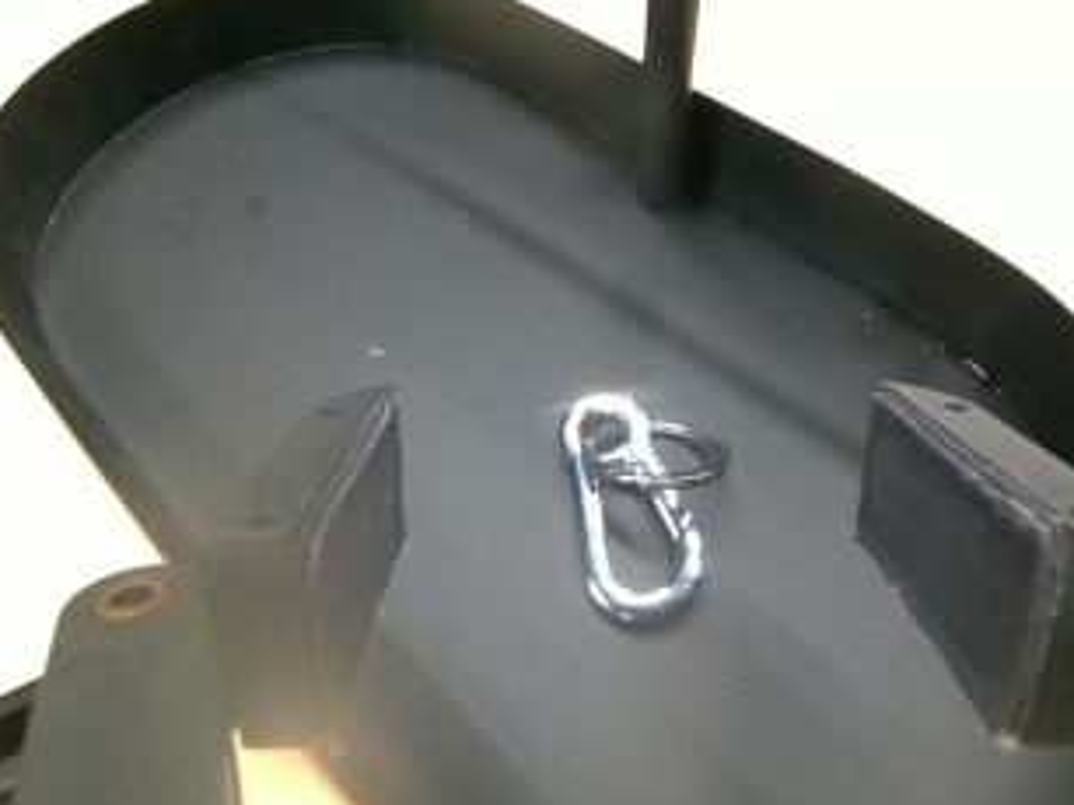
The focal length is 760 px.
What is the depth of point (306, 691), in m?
0.07
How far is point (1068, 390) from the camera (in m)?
0.15
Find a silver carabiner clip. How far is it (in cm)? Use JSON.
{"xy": [610, 432], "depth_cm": 16.7}
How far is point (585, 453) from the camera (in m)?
0.17
